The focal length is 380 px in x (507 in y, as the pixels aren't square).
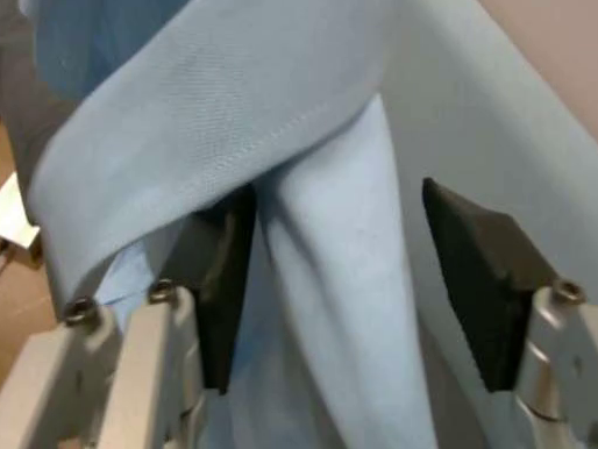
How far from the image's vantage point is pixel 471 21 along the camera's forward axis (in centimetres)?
64.2

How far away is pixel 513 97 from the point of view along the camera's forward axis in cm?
59.9

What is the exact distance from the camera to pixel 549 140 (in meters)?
0.567

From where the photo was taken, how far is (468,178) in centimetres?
65.6

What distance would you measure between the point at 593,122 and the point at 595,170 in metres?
0.079

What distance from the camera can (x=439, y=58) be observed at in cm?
65.8

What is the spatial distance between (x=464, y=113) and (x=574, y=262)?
24.0cm

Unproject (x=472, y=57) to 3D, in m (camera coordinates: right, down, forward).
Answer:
(0.295, -0.212, 0.627)

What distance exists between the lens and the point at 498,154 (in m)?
0.608

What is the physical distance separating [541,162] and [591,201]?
7.8 cm

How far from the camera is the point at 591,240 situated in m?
0.532

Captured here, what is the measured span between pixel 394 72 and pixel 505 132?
0.737 ft

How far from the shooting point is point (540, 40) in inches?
24.47

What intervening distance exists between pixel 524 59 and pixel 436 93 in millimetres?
143

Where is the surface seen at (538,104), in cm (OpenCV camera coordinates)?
(38.4, -14.5, 59.1)

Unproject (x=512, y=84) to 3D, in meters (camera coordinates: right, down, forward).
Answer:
(0.351, -0.173, 0.605)

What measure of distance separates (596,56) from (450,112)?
21.8 centimetres

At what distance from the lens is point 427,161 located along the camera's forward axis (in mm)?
716
